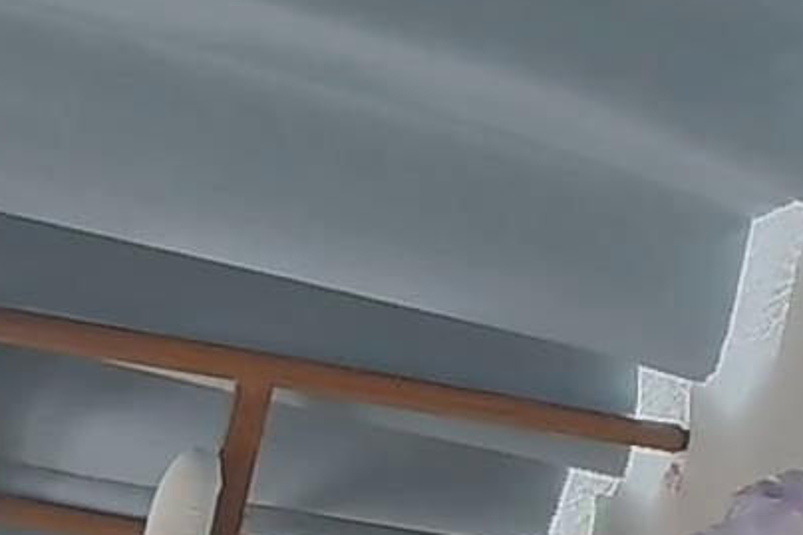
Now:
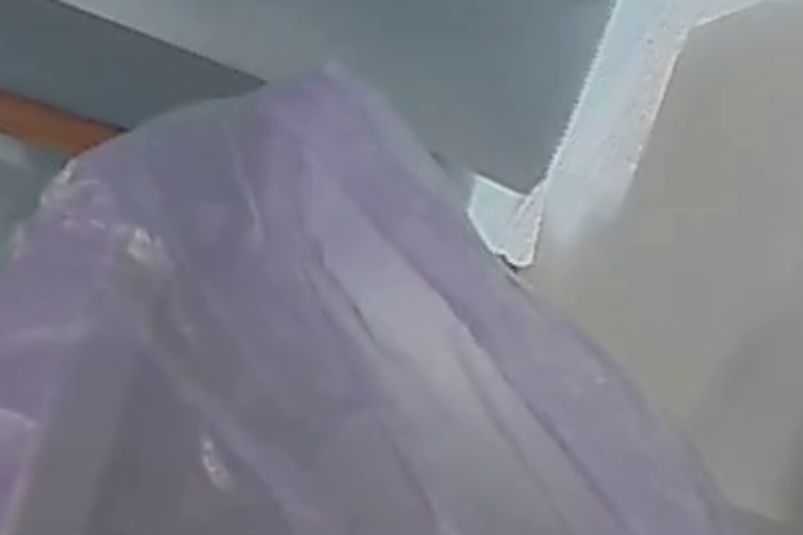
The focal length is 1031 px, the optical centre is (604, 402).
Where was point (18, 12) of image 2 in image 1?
[289, 289]
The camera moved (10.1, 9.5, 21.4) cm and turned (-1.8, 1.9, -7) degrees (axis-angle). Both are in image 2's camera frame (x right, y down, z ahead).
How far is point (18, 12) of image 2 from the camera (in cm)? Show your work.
Match in image 1: (289, 289)
Lens distortion: too large to triangulate
Depth by eye: about 55.9 cm
